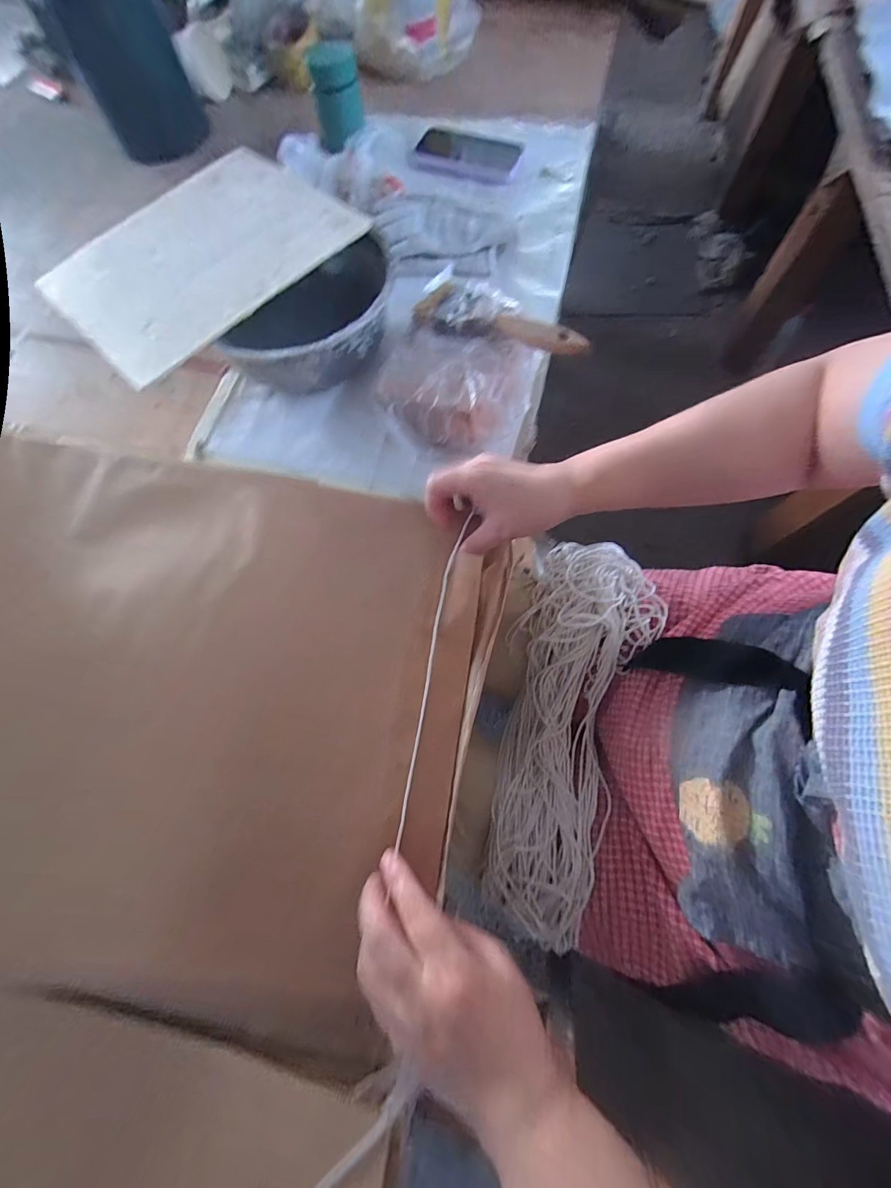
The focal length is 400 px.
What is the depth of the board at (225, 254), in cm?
41.2
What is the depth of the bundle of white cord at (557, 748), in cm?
38.5
